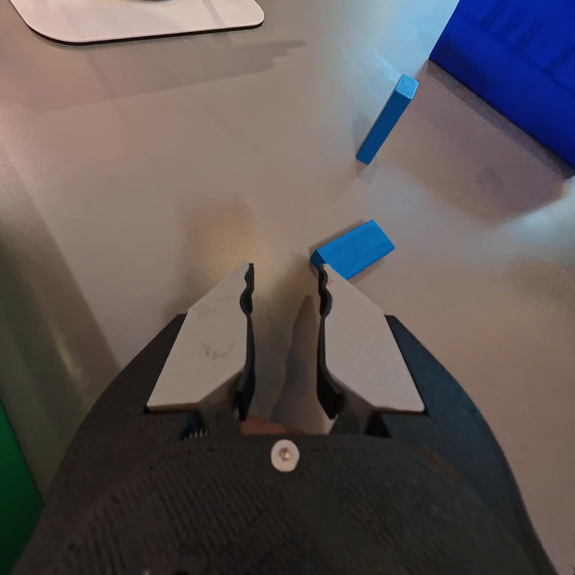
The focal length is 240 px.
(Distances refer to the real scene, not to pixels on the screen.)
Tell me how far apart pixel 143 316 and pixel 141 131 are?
0.480ft

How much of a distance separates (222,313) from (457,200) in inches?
10.79

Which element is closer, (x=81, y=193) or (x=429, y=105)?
(x=81, y=193)

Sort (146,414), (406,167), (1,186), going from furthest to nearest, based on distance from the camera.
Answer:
(406,167), (1,186), (146,414)

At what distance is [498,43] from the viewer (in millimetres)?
295

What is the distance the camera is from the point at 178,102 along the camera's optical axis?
20.4cm

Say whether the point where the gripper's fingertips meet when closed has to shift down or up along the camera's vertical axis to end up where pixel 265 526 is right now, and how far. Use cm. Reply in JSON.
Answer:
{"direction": "down", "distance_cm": 5.5}

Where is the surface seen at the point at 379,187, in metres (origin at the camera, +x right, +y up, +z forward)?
(0.087, 0.095, 0.228)

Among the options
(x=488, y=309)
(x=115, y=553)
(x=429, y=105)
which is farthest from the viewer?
(x=429, y=105)

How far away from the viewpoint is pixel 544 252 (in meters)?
0.25

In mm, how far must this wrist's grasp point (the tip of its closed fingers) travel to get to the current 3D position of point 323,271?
36

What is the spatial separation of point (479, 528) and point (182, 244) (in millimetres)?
173

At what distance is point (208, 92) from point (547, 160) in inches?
17.24

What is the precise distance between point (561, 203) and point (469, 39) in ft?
0.78

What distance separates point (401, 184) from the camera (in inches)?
9.33

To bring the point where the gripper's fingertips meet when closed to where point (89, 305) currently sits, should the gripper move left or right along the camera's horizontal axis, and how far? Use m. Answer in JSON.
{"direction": "left", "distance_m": 0.111}

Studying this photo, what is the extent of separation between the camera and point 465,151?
0.28m

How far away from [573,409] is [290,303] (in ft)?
0.80

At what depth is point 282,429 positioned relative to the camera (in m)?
0.14

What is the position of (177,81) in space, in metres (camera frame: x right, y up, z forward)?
(-0.097, 0.181, 0.212)

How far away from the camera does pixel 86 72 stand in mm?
191

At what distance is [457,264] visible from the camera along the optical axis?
21.8 cm

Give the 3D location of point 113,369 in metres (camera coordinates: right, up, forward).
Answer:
(-0.093, -0.044, 0.128)

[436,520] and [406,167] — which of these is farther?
[406,167]

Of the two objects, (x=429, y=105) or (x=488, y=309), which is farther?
(x=429, y=105)

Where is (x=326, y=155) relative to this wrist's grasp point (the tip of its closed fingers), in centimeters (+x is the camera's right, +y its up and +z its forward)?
(3.7, 10.9, 7.3)

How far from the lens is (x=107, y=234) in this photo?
15.2 cm
